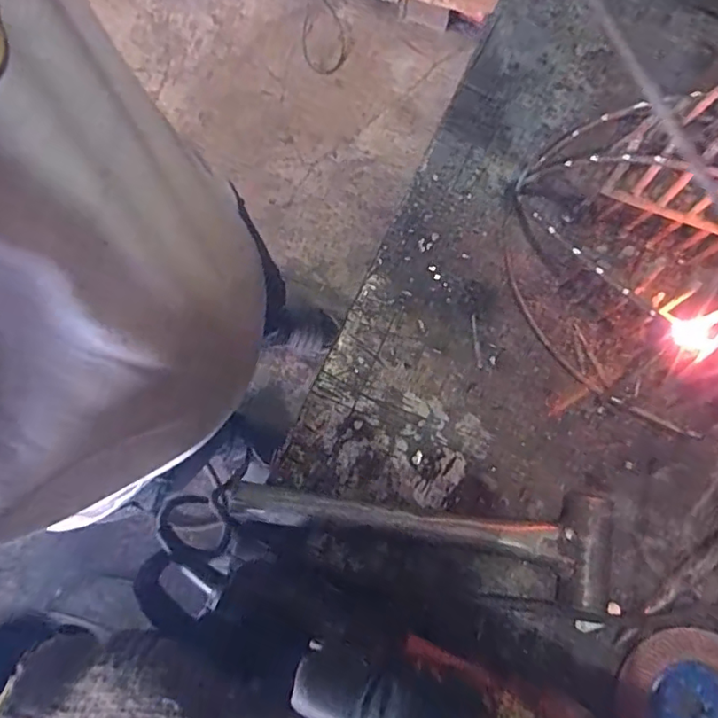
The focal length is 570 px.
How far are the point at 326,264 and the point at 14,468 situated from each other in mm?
1134

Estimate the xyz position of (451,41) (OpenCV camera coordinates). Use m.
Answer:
(0.248, -0.849, 1.520)

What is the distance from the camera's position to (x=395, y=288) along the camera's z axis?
411 mm

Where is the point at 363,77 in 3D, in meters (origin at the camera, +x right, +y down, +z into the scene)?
(0.013, -0.725, 1.465)

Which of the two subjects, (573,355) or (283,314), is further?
(283,314)

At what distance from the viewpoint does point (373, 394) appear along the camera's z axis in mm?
399

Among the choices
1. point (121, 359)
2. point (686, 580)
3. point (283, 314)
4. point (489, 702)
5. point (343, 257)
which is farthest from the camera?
point (343, 257)

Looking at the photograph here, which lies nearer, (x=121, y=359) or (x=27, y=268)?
(x=27, y=268)

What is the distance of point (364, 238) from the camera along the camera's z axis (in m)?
1.385

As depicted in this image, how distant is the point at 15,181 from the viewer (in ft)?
0.678

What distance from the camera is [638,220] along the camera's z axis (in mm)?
419

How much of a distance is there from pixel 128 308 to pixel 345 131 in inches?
50.95

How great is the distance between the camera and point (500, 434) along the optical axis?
1.307 feet

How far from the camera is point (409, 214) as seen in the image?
0.421 metres

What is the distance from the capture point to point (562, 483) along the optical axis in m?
0.390

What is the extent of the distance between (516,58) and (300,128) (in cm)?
108.8

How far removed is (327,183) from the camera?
4.644 feet

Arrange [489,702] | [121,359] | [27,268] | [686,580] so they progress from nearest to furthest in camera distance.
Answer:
[489,702]
[27,268]
[121,359]
[686,580]

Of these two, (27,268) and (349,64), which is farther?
(349,64)

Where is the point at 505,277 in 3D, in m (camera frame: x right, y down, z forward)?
(0.108, -0.060, 0.419)

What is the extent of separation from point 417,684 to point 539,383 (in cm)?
26.8

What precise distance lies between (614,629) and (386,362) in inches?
8.96

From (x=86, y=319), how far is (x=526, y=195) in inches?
12.50
